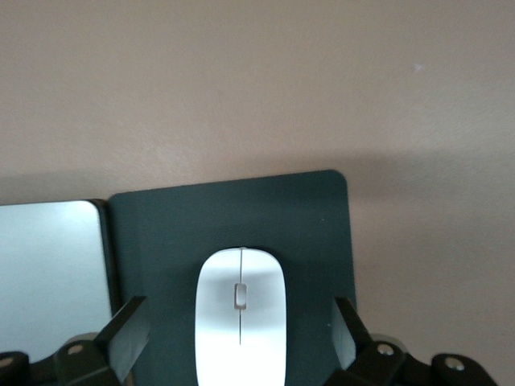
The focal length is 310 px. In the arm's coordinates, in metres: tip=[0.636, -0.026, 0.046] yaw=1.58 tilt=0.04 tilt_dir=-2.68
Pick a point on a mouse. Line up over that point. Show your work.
Mouse: at (240, 301)
Spot straight below the gripper: (244, 292)
Error right in the image ≈ -0.003 m
Error up in the image ≈ -0.005 m
Image right, in the arm's axes = (cos(yaw), sin(yaw)) = (cos(1.58), sin(1.58)) = (-0.009, 1.000)
Image up, in the arm's axes = (-sin(yaw), cos(yaw)) = (-1.000, -0.009)
Move = error right × image right + error up × image up = -0.003 × (-0.009, 1.000) + (-0.005) × (-1.000, -0.009) = (0.005, -0.003) m
Target = tip + move = (0.636, -0.026) + (0.005, -0.003) = (0.641, -0.029) m
Distance to move = √(0.005² + (-0.003)²) = 0.006 m
Lined up before moving (within 0.02 m)? 0.006 < 0.02, so yes
